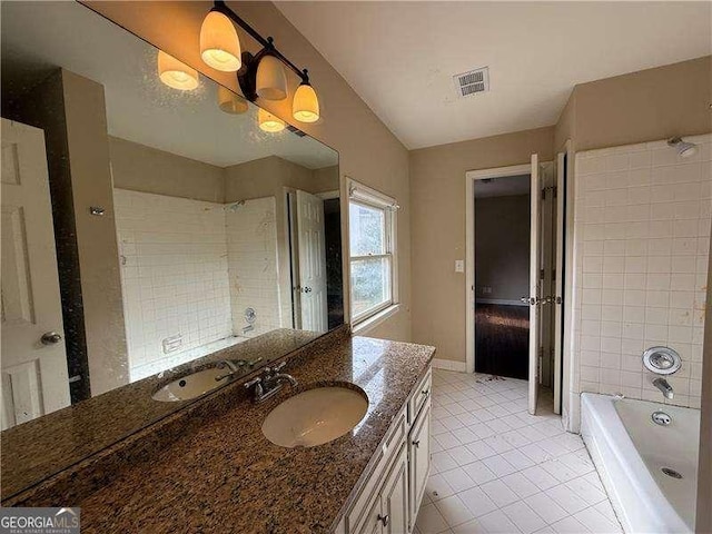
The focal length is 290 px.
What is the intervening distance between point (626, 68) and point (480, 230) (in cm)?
467

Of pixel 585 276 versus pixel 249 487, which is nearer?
pixel 249 487

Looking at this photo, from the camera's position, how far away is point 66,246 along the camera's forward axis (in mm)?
668

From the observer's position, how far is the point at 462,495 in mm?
1605

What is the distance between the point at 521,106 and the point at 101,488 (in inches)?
119

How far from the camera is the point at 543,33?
59.2 inches

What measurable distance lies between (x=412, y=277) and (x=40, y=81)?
303 centimetres

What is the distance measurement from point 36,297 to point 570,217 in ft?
8.86

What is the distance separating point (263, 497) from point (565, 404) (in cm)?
243

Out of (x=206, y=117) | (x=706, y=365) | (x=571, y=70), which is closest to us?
(x=706, y=365)

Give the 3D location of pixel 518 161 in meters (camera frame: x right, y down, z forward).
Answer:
(1.55, -1.00, 2.77)

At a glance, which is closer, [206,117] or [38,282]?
[38,282]

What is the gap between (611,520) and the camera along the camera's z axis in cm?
144

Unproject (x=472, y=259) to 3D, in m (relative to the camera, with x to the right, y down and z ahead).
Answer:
(1.20, -0.07, 3.01)

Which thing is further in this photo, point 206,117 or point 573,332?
point 573,332

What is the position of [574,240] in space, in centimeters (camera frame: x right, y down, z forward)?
(153, -18, 203)

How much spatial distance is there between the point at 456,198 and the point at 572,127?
43.9 inches

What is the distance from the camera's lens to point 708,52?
167cm

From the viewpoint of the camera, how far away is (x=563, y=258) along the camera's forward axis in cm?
225

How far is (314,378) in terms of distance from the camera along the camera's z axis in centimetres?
125

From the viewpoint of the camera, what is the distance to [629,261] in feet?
6.23

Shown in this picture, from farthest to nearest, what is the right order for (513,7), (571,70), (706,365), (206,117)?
(571,70), (513,7), (206,117), (706,365)

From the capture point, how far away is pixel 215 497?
646 millimetres
